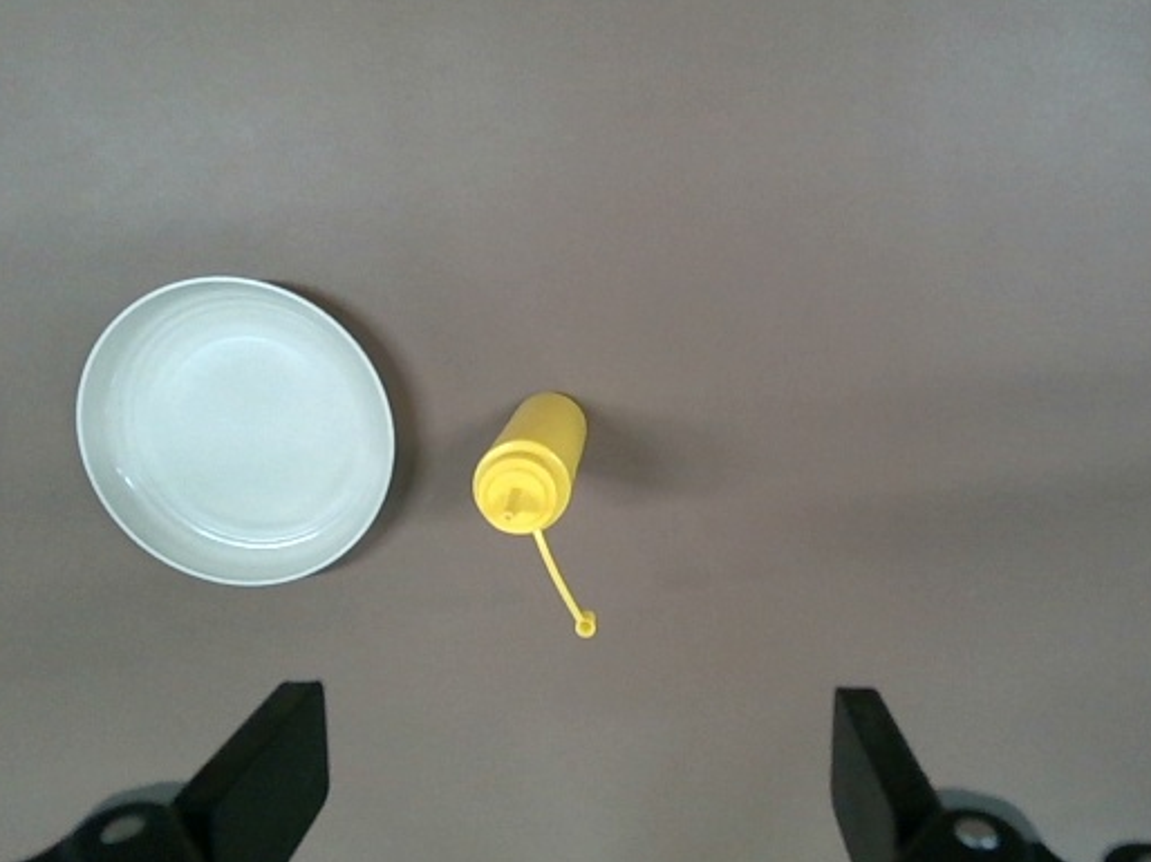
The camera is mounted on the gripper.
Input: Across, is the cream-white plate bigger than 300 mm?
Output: no
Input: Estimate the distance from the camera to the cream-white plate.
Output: Roughly 555 mm from the viewpoint.
